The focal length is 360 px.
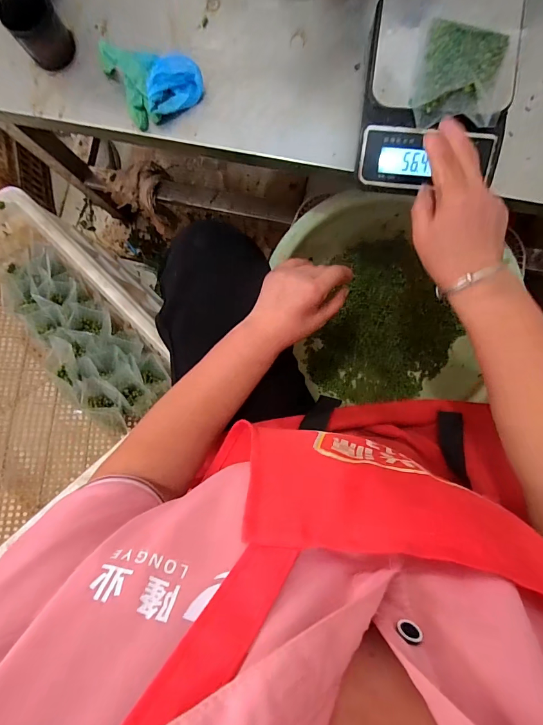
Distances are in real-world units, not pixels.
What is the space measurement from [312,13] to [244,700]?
2.118ft

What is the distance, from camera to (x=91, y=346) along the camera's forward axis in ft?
1.903

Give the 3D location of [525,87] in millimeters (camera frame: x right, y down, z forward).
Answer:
(301, -325, 431)

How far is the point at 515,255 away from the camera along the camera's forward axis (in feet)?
1.768

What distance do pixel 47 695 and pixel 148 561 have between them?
0.059m

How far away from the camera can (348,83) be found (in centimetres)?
45.1

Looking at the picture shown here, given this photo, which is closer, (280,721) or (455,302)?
(280,721)

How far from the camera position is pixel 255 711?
12.7 cm

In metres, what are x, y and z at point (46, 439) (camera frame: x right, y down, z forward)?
(-0.388, 0.133, 0.629)

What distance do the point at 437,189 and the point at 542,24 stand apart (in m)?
0.330

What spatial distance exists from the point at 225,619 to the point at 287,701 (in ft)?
0.154

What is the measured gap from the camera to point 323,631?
0.490ft

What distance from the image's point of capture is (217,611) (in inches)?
6.83

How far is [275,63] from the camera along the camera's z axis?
0.457m

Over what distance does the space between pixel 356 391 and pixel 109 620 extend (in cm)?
56.1

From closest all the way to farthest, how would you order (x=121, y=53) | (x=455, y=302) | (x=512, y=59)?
(x=455, y=302)
(x=512, y=59)
(x=121, y=53)

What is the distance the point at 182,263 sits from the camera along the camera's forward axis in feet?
1.390

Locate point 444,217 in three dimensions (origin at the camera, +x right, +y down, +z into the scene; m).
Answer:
(0.150, -0.126, 0.316)

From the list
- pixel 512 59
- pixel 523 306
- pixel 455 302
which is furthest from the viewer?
pixel 512 59

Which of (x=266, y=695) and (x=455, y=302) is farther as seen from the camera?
(x=455, y=302)

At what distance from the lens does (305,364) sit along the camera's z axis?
66.7cm

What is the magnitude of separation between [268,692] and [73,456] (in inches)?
23.96
